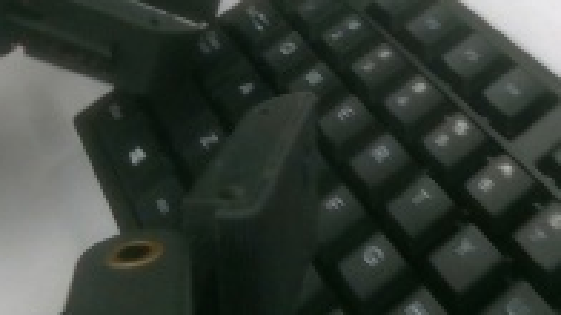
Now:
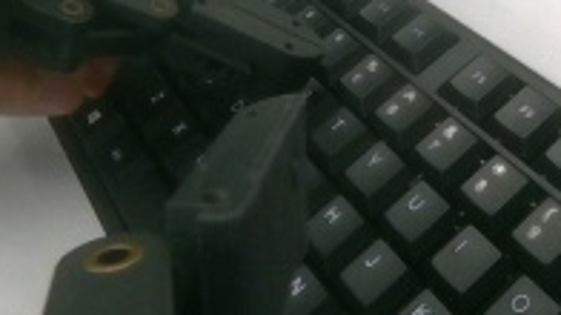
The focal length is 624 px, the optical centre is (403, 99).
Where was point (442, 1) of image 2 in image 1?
[529, 43]
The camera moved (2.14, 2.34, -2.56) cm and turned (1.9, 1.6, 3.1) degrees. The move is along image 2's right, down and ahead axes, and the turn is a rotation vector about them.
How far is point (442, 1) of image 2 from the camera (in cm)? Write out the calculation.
Same point in image 1: (529, 43)
Lens distortion: small
With the camera's turn undone = (529, 43) rotated by (-1.9, -1.6, -3.1) degrees = (508, 58)
Shift in x = 508 - 442 = 66 px
Pixels from centre = 508 - 403 = 105 px
Depth = (focal length * move right - pixels from centre * move ahead) / shift = (624 * 2.14 - 105 * (-2.56)) / 66 = (1335.36 - (-268.8)) / 66 = 1604.16 / 66 = 24.3 cm
